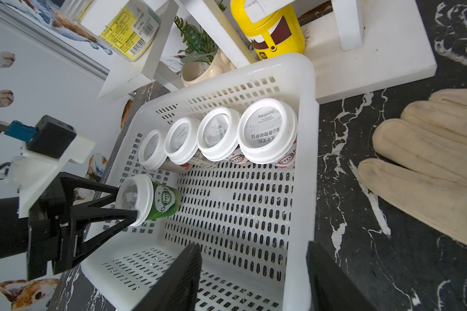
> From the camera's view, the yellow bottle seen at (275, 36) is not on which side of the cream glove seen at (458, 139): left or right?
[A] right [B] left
[A]
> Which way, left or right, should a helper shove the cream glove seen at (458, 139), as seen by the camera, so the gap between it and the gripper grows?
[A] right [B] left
[A]
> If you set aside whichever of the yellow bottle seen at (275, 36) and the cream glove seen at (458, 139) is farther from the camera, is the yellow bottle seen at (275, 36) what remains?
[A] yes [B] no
[B]
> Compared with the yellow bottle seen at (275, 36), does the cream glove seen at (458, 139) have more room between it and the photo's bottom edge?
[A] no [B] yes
[A]
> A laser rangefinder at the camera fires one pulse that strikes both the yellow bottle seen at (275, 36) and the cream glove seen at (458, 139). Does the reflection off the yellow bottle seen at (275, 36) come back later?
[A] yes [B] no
[A]
